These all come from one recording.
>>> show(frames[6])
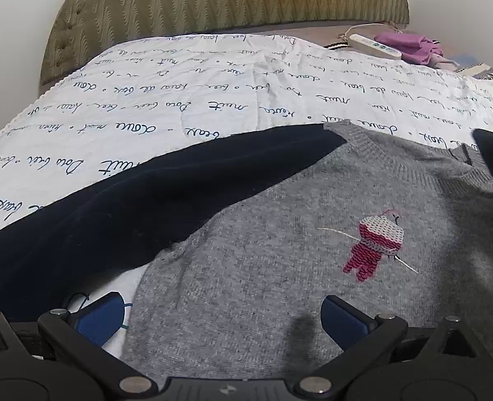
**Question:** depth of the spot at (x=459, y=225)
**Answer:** The camera is separated from the spot at (x=459, y=225) by 22 cm.

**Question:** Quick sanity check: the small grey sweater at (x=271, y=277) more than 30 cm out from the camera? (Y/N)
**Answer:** N.

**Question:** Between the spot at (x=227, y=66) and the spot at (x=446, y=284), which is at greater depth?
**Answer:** Given the spot at (x=227, y=66) and the spot at (x=446, y=284), the farther one from the lens is the spot at (x=227, y=66).

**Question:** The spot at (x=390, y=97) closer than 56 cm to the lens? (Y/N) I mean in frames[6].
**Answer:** Y.

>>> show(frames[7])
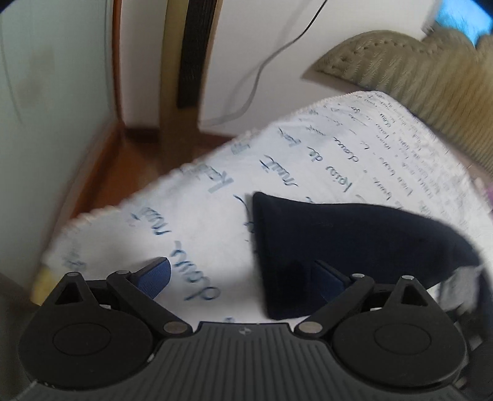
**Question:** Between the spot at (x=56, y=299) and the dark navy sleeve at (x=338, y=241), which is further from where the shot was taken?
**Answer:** In this photo, of the dark navy sleeve at (x=338, y=241) and the spot at (x=56, y=299), the more distant one is the dark navy sleeve at (x=338, y=241).

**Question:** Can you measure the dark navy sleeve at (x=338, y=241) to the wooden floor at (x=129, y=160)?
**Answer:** The distance from the dark navy sleeve at (x=338, y=241) to the wooden floor at (x=129, y=160) is 94 cm.

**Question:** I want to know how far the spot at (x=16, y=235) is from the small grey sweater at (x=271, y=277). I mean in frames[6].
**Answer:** Between the spot at (x=16, y=235) and the small grey sweater at (x=271, y=277), the distance is 19 cm.

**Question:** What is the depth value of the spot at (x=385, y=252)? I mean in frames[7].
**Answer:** The camera depth at the spot at (x=385, y=252) is 20 cm.

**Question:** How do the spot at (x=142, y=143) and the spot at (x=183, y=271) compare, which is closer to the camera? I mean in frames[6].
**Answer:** When the spot at (x=142, y=143) and the spot at (x=183, y=271) are compared by distance to the camera, the closer is the spot at (x=183, y=271).

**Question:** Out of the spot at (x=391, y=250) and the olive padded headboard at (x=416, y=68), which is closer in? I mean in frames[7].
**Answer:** Looking at the spot at (x=391, y=250) and the olive padded headboard at (x=416, y=68), the camera sits closer to the spot at (x=391, y=250).

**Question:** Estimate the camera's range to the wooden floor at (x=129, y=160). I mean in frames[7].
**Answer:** Judging by eye, the wooden floor at (x=129, y=160) is 89 cm from the camera.

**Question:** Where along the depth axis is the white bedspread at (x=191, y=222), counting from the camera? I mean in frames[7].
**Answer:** The white bedspread at (x=191, y=222) sits 17 cm from the camera.

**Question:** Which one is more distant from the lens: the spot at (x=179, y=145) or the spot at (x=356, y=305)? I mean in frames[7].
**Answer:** Looking at the spot at (x=179, y=145) and the spot at (x=356, y=305), the one further back is the spot at (x=179, y=145).

